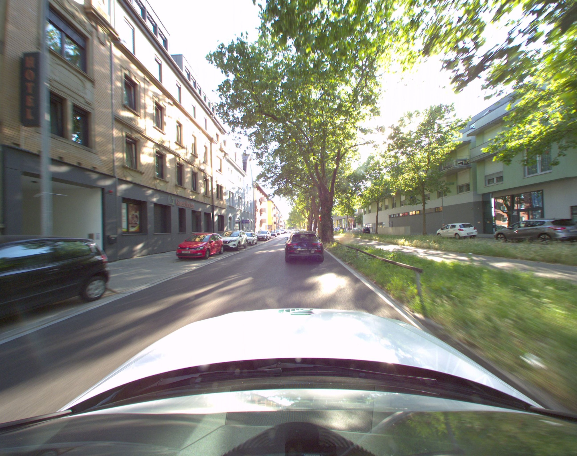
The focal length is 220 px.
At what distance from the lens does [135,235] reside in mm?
12417

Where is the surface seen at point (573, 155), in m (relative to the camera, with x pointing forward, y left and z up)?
(15.62, -20.37, 5.09)

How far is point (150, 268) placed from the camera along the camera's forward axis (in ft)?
30.4

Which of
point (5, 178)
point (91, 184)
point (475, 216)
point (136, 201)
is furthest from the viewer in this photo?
point (475, 216)

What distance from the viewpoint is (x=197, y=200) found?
66.7 feet

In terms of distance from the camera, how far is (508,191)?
21090 millimetres

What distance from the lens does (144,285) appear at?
6553 millimetres

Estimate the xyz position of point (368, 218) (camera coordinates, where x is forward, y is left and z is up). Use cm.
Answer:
(6185, -2190, 218)

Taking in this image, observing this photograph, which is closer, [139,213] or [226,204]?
[139,213]

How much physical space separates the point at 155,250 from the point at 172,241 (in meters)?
1.94

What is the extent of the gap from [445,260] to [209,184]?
22057 mm

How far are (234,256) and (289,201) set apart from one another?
44.6m

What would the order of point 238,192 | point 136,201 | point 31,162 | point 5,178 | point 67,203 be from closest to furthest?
1. point 5,178
2. point 31,162
3. point 67,203
4. point 136,201
5. point 238,192

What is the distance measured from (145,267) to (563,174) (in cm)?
2777

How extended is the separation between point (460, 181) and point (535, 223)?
16.3 meters

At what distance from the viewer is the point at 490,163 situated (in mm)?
22084

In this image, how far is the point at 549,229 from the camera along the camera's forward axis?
41.2 ft

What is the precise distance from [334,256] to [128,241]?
1141cm

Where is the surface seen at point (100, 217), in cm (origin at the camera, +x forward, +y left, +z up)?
(1043, 929, 45)

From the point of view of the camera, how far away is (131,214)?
12.8m

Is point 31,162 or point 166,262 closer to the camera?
point 31,162

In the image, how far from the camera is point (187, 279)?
718 centimetres

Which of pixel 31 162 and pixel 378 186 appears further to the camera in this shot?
pixel 378 186
